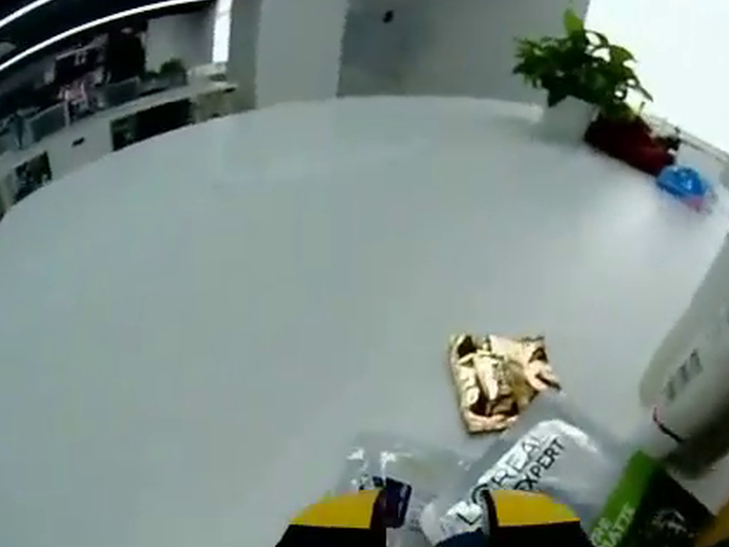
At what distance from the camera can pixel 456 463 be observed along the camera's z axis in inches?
5.83

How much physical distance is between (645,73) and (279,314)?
2381 mm

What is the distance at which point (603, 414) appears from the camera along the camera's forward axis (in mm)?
164

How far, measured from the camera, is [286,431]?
0.163 m

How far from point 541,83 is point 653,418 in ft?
3.061

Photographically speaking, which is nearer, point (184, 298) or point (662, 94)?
point (184, 298)

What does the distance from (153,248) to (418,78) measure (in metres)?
2.843

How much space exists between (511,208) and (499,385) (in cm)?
26.2

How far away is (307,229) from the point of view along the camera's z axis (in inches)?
12.87

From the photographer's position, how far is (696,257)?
352 millimetres

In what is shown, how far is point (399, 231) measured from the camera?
32.5 cm

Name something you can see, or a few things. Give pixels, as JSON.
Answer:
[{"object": "clear sachet", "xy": [516, 471]}]

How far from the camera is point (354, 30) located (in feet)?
9.024

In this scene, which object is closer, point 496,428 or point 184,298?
point 496,428

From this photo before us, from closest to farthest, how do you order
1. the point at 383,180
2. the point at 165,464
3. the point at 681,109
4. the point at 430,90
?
the point at 165,464, the point at 383,180, the point at 681,109, the point at 430,90

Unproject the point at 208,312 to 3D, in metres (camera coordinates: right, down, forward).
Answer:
(-0.107, 0.023, 0.235)

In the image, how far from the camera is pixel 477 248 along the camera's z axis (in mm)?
307

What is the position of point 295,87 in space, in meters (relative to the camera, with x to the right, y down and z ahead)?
(-0.552, -1.395, 2.463)
